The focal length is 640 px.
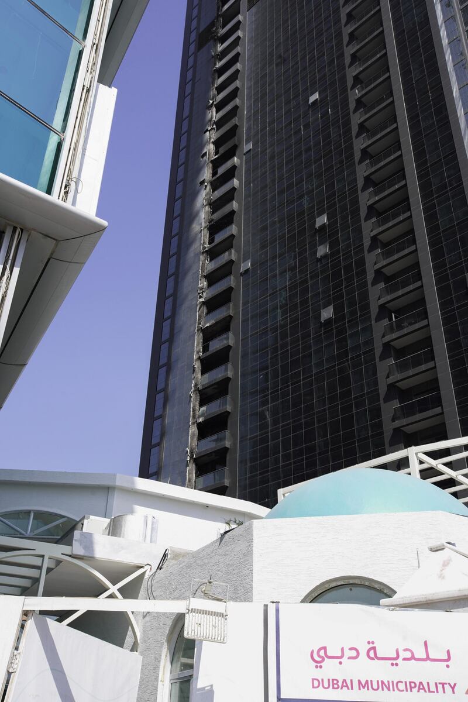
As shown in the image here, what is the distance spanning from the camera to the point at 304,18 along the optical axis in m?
60.2

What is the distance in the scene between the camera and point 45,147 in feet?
24.8

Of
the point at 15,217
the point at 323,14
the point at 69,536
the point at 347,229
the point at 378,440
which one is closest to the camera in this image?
the point at 15,217

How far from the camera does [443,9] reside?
46.8 metres

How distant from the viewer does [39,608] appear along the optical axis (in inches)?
211

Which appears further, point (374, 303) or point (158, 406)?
point (158, 406)

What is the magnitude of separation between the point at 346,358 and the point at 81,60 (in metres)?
36.2

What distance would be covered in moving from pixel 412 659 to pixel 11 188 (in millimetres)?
5905

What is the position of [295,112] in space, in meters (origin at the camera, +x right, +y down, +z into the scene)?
(5.45, -21.25, 57.47)

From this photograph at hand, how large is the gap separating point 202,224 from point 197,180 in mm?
6621

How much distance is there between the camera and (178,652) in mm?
12211

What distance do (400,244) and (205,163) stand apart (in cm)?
3046

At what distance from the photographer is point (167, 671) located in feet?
40.1

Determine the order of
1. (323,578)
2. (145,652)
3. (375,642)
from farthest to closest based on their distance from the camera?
(145,652) > (323,578) > (375,642)

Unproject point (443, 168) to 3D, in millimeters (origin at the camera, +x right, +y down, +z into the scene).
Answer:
(13698, -11974, 42219)

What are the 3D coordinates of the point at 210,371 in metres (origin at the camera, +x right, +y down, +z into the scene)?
(-2.05, 1.79, 55.69)

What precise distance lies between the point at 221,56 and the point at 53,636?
7563 centimetres

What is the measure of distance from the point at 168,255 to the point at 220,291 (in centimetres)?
1246

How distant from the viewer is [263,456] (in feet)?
152

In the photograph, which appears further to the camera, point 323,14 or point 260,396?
point 323,14

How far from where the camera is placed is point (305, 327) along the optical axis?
156 feet

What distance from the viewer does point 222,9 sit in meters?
76.2
